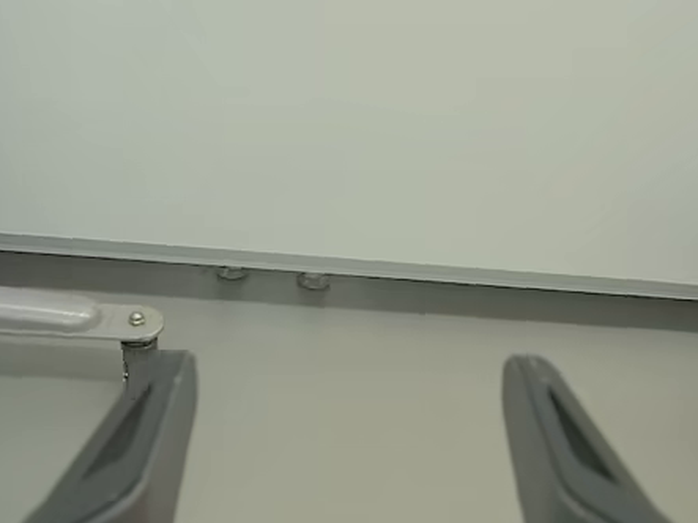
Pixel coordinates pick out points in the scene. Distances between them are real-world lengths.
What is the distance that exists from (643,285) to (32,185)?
0.67 meters

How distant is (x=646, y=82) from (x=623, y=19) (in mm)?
66

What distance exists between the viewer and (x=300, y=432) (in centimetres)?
74.0

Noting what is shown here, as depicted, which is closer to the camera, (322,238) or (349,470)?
(349,470)

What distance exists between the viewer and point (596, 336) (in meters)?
0.92

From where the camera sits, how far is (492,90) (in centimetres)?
76.0

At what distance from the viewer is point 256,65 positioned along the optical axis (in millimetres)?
741

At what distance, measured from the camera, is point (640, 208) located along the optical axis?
2.743 feet

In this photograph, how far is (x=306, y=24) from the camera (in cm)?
72.3

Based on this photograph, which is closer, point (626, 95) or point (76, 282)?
point (626, 95)

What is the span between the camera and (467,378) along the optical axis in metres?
0.83

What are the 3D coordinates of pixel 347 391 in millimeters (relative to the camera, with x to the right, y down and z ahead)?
(-1, 135, 795)

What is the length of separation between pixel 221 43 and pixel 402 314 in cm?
36.7

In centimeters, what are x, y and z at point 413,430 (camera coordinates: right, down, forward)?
(6.6, 16.9, 75.6)

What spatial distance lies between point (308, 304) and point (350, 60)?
0.30 meters

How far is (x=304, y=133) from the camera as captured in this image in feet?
2.55

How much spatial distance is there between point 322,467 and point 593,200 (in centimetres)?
39.7

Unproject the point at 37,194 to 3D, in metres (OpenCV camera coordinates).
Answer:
(-0.321, -0.069, 0.802)

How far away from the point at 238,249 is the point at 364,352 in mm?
178

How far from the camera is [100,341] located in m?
0.73
